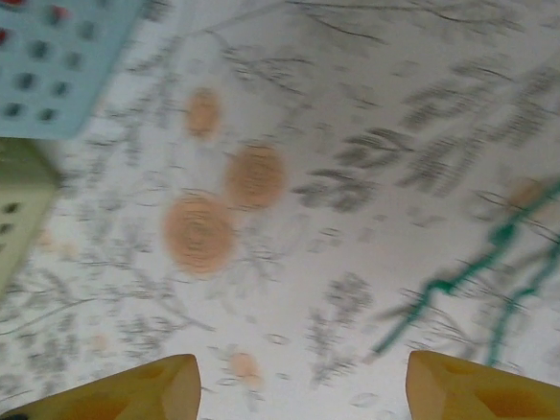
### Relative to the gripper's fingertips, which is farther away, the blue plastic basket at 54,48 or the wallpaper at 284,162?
blue plastic basket

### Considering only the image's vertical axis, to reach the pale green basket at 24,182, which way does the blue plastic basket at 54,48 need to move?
down

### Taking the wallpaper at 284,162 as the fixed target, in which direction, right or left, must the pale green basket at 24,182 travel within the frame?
right

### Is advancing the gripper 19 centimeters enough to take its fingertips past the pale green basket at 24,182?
yes

